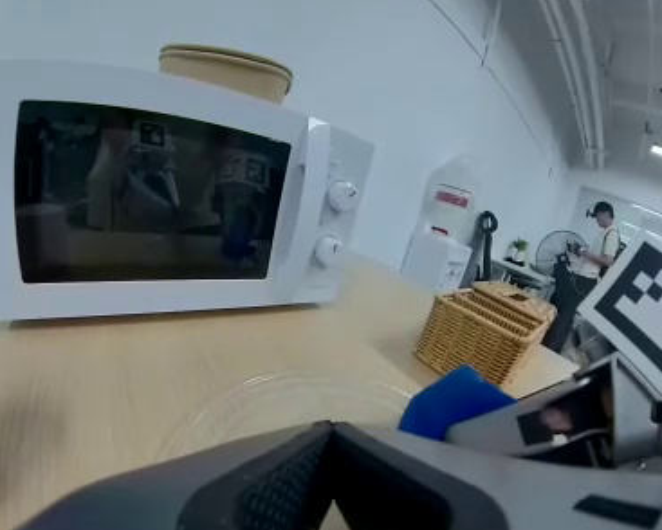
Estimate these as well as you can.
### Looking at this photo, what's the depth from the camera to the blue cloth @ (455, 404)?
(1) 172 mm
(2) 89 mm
1

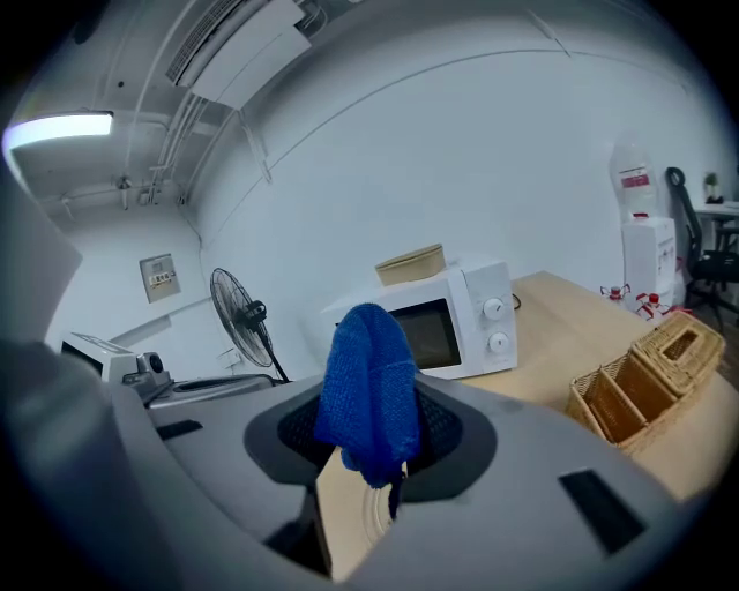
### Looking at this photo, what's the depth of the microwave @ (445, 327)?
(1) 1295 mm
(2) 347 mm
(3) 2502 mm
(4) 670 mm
2

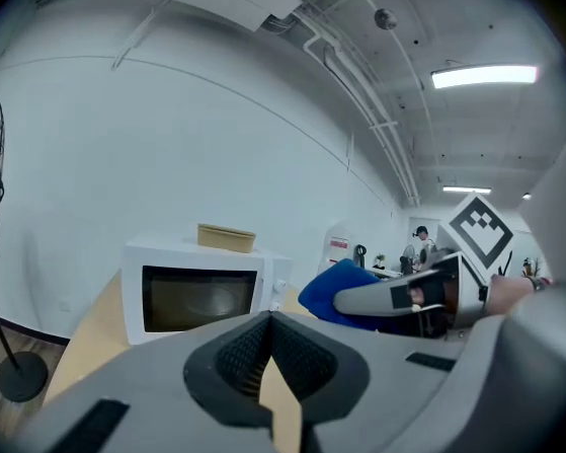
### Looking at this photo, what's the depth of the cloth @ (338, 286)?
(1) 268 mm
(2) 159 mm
2

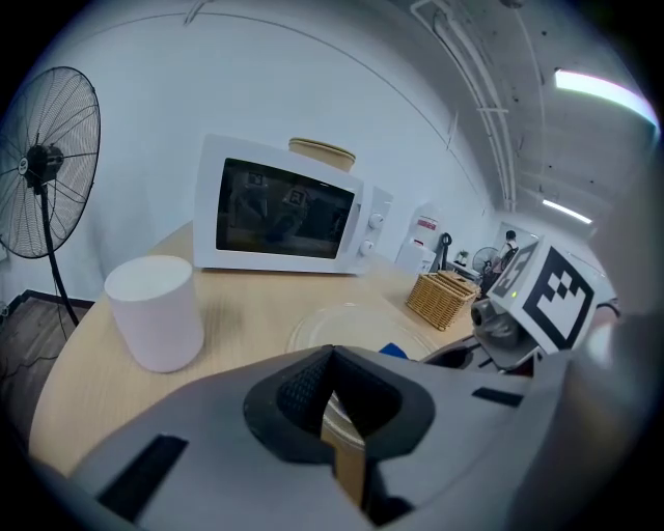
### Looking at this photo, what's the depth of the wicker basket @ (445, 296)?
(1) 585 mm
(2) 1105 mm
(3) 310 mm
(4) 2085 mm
3

